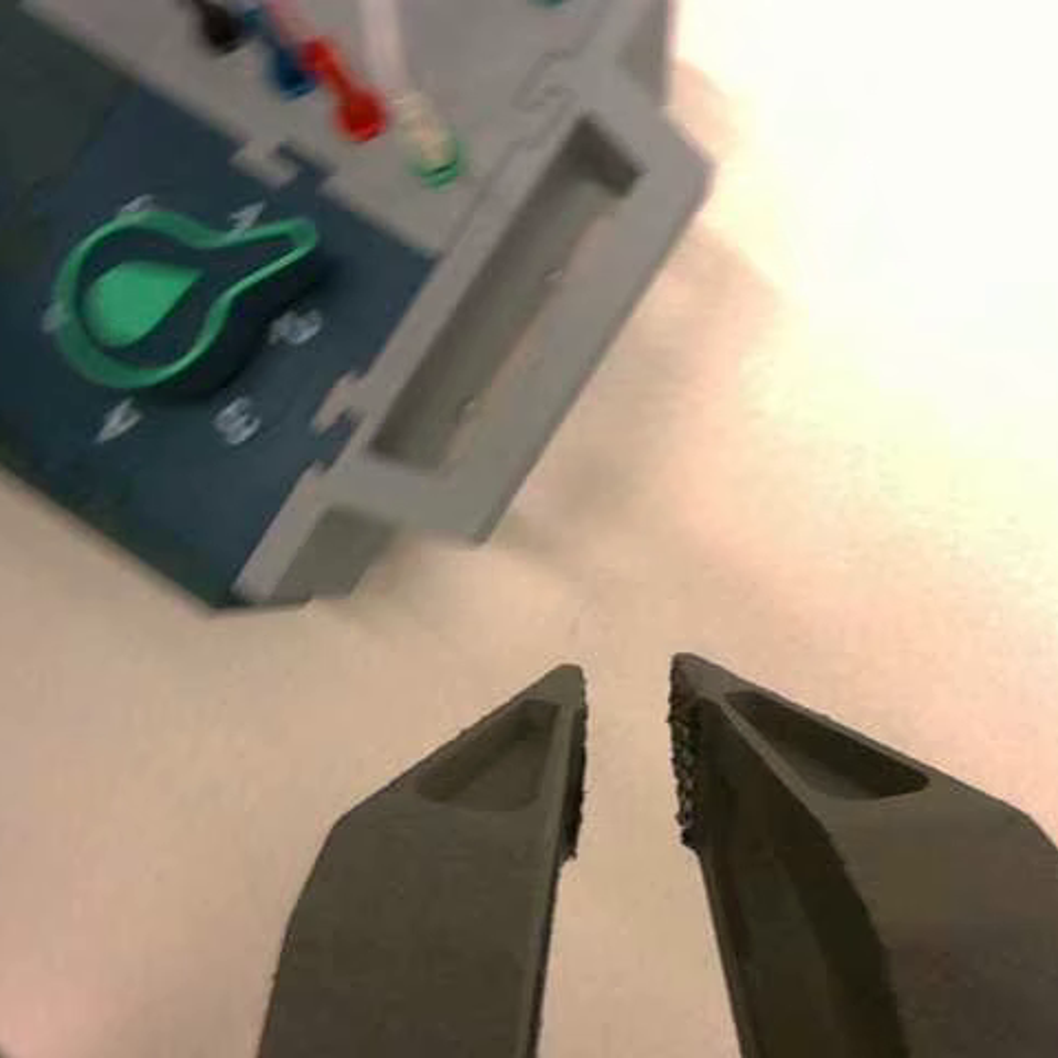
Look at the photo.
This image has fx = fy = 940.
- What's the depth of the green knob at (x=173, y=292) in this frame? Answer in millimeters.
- 223 mm
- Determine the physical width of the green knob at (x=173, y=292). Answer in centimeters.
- 5.3 cm
